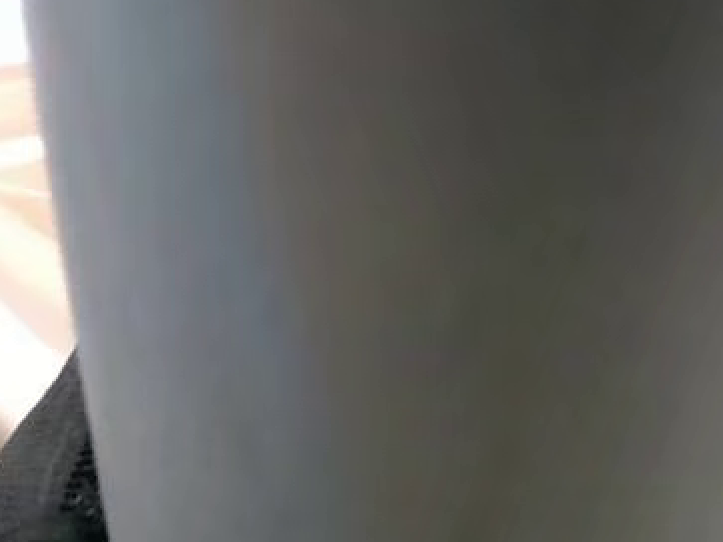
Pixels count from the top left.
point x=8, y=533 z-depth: 6 cm
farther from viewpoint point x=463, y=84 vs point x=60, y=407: point x=60, y=407
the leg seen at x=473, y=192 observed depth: 5 cm
